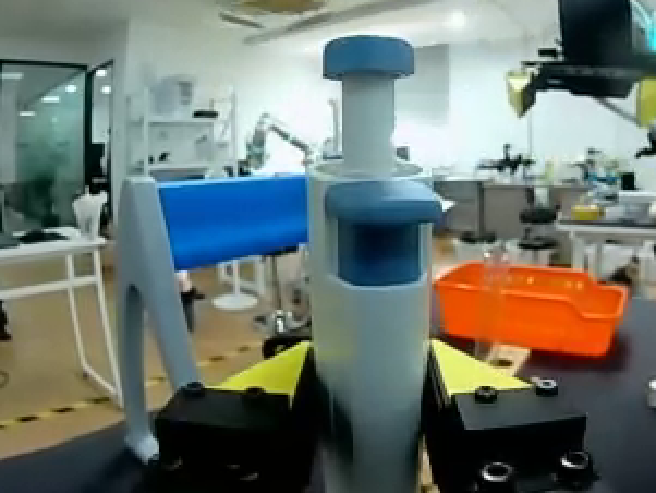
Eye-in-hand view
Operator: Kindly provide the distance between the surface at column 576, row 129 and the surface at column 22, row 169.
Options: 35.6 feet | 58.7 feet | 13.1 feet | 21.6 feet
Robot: 21.6 feet
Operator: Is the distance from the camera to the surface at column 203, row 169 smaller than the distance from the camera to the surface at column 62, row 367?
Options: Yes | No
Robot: No
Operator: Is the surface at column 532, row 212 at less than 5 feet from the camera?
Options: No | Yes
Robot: No
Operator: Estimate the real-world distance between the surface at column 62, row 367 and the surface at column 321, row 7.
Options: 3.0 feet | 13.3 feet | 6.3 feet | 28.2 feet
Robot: 13.3 feet
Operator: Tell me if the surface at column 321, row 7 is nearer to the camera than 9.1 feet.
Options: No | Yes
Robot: No
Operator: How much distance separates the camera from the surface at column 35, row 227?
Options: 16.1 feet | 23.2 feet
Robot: 16.1 feet
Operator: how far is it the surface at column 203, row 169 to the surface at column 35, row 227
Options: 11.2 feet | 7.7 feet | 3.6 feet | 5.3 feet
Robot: 7.7 feet
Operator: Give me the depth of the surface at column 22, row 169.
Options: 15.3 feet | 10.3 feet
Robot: 15.3 feet
